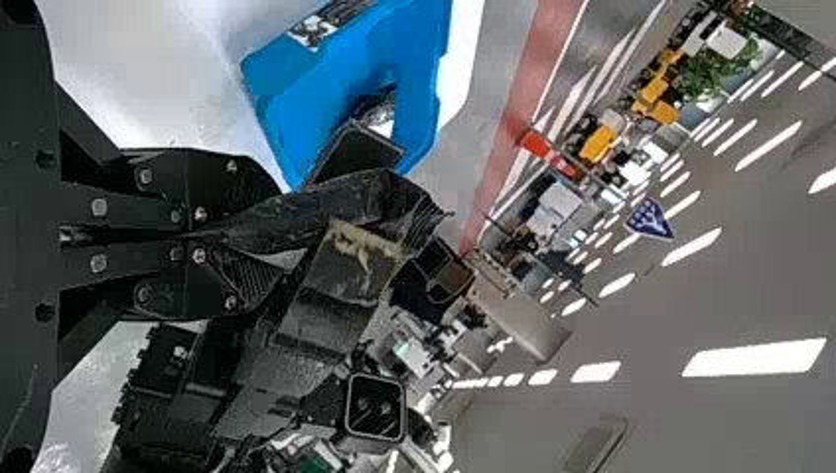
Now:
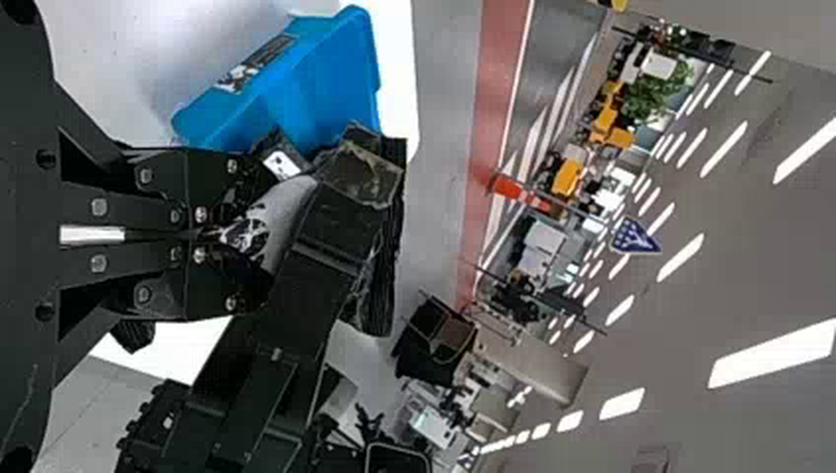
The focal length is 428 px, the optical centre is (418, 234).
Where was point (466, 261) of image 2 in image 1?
[478, 209]
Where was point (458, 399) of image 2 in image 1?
[443, 336]
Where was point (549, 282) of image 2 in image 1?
[553, 244]
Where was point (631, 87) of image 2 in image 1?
[690, 60]
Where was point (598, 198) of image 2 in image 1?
[624, 169]
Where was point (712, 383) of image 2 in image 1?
[687, 372]
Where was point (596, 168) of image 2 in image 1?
[630, 139]
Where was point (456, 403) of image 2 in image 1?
[440, 339]
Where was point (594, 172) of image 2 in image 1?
[627, 143]
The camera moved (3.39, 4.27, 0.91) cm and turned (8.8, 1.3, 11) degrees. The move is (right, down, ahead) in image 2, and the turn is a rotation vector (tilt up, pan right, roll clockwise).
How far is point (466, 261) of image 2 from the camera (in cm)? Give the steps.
Same point in image 1: (478, 209)
Lens distortion: small
Without the rotation = (478, 209) rotated by (-8.8, -1.3, -11) degrees = (469, 264)
Disparity in x = 469 - 466 = 3 px, too small to triangulate
Depth ≈ 575.4 cm
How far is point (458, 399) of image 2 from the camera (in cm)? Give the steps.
Same point in image 1: (443, 336)
Lens distortion: small
Without the rotation = (443, 336) rotated by (-8.8, -1.3, -11) degrees = (461, 402)
Disparity in x = 461 - 458 = 3 px, too small to triangulate
Depth ≈ 632.4 cm
